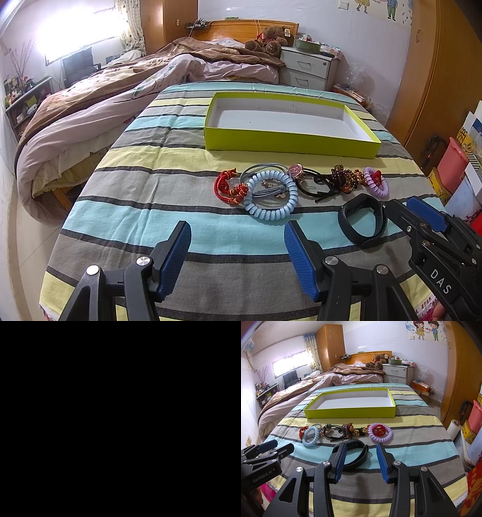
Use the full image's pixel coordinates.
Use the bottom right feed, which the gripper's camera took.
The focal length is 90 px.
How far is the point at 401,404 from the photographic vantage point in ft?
0.930

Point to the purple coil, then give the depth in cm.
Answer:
[380,432], 19.2 cm

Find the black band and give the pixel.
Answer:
[357, 456]

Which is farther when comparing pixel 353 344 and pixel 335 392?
pixel 353 344

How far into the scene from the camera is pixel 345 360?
212.3cm

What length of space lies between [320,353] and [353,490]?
10.406ft

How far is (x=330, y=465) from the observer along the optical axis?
7.5cm

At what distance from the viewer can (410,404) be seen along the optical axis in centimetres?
28.4

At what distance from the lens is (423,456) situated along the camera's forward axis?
0.136 meters

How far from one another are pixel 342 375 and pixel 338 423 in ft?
3.211

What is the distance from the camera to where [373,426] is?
196mm

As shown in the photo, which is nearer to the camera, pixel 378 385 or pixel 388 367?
pixel 378 385

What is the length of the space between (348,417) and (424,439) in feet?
0.666

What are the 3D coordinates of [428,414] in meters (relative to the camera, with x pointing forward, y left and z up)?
(0.230, -0.208, 0.022)

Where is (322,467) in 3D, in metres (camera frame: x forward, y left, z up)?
(0.070, 0.033, -0.040)

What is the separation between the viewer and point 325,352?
191.1 cm

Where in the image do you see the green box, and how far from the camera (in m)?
(349, 412), 0.242 m

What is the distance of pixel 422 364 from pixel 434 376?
0.286 metres

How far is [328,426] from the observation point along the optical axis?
215mm

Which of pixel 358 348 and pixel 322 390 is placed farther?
pixel 358 348
